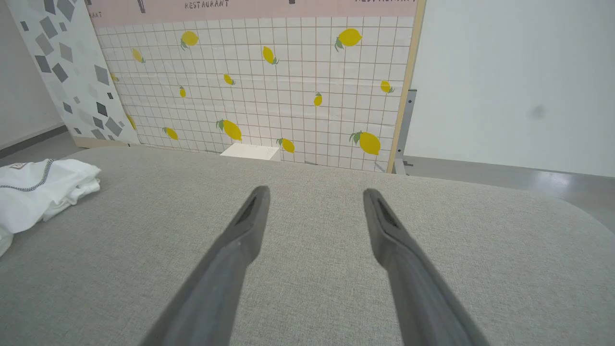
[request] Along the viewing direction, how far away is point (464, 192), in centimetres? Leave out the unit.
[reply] 38.4
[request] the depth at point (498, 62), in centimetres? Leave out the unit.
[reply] 83.4
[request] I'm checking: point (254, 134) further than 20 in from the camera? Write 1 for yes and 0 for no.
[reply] 1
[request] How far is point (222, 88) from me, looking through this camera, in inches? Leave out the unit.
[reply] 37.0
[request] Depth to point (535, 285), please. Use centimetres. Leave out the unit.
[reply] 24.1
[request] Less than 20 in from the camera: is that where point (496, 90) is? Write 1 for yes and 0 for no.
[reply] 0
